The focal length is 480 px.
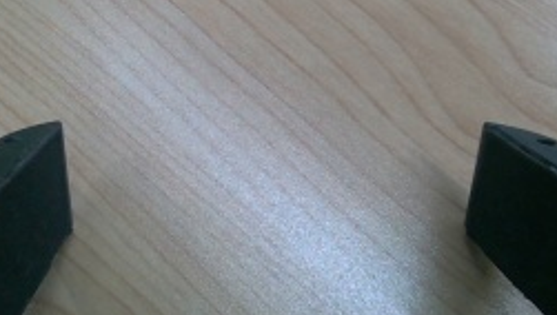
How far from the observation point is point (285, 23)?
0.12 metres

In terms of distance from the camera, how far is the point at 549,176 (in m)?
0.07

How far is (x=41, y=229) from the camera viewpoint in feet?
0.25

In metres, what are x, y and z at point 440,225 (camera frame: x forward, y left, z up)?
(0.106, -0.033, -0.014)

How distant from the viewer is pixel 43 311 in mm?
92

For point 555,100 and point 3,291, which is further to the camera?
point 555,100

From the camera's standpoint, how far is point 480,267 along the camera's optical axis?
104 millimetres

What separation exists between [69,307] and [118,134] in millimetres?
38

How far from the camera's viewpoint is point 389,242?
10.4 cm

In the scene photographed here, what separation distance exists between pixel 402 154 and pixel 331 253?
0.03 m

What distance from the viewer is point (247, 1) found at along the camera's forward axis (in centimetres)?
12.6

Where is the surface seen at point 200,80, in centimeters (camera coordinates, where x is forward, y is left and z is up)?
(11.5, 1.9, 1.9)

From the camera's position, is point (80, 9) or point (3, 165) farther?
point (80, 9)

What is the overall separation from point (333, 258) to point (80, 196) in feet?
0.18

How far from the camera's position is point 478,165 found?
0.09 m

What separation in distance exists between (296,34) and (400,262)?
6.0 cm

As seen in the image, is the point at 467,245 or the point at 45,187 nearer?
the point at 45,187

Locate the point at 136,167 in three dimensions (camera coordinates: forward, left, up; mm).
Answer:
(105, 32, -2)

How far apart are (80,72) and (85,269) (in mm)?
48

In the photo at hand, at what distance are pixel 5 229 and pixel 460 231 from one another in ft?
0.28

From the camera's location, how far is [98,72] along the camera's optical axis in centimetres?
11.3
